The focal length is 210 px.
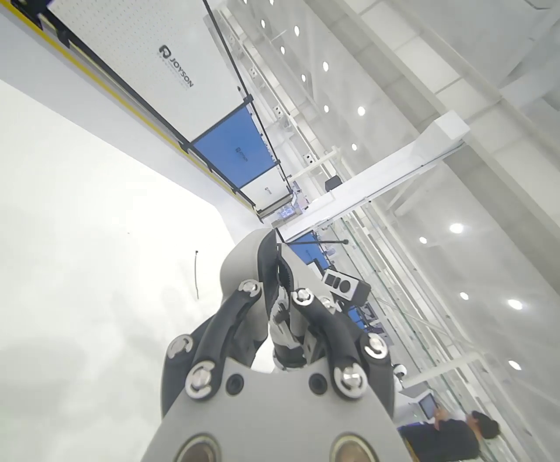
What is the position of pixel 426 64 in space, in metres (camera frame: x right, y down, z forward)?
(1.826, -2.173, 2.288)

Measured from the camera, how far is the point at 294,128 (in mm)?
4788

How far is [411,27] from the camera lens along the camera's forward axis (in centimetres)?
234.0

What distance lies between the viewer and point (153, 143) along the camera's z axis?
5.777ft

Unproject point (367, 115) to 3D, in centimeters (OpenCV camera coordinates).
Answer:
(165.3, -231.9, 353.4)

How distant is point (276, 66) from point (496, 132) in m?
4.823

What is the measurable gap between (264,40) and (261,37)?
0.343 ft

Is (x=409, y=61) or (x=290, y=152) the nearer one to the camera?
(x=409, y=61)

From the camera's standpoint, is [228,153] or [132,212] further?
[228,153]

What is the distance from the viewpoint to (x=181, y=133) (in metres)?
2.152

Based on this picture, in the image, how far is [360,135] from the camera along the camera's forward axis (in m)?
3.834

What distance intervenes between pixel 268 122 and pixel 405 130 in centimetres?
307.8

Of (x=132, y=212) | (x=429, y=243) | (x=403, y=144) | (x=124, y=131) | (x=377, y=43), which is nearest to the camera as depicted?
(x=132, y=212)

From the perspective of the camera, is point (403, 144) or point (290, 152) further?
point (290, 152)

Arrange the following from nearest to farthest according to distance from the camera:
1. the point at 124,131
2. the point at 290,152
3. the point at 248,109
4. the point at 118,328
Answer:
the point at 118,328 → the point at 124,131 → the point at 248,109 → the point at 290,152

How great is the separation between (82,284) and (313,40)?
5.303 metres

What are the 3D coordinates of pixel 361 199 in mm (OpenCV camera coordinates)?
(1354, -708, 3129)

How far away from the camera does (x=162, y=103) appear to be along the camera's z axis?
181.3 centimetres

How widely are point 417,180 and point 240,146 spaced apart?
2960mm

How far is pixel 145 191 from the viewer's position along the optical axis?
41.8cm

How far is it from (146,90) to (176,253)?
2.035m

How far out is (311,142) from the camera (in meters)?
4.926

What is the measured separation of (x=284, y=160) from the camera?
4841 millimetres
